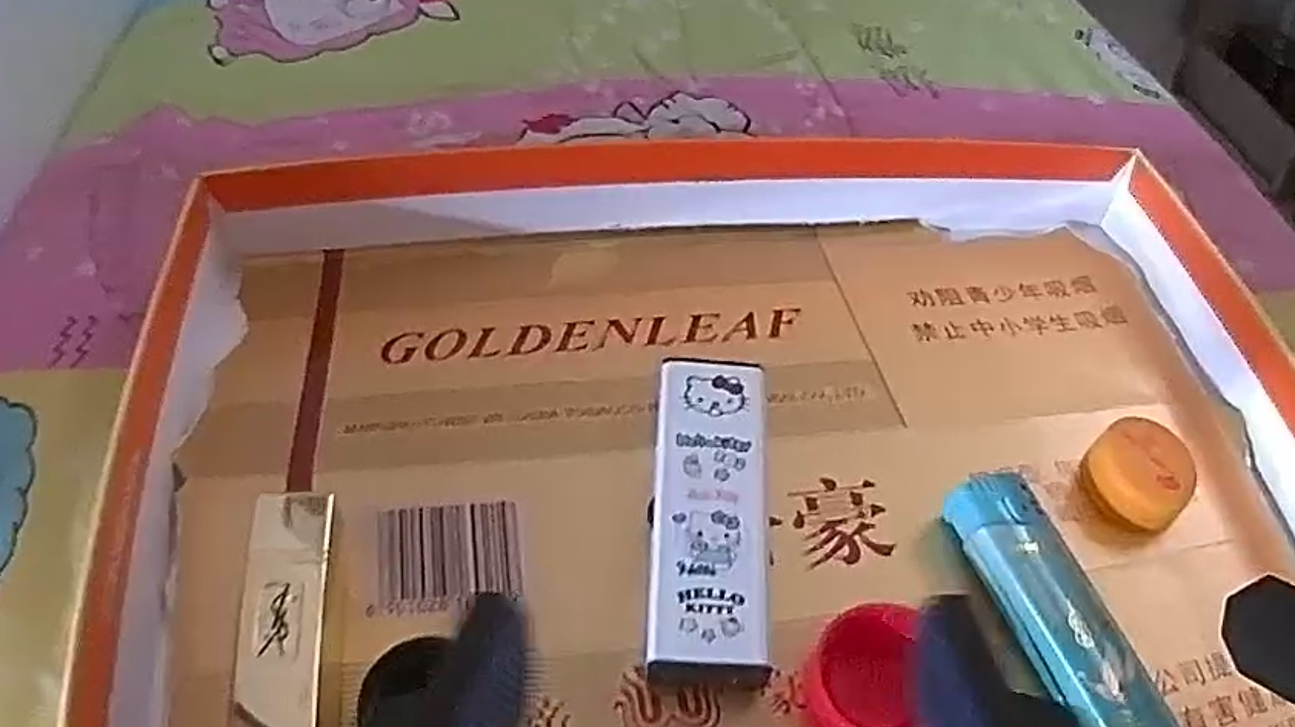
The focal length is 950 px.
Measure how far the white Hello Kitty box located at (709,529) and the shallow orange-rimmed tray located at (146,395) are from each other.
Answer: Approximately 134 millimetres
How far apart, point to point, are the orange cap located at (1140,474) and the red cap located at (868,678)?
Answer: Approximately 91 millimetres
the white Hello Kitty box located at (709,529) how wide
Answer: Approximately 25 millimetres
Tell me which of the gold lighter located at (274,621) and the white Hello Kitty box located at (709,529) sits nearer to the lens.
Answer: The gold lighter
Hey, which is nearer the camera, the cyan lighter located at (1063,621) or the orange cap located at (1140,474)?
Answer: The cyan lighter
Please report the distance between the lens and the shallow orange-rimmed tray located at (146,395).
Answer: Approximately 190 millimetres
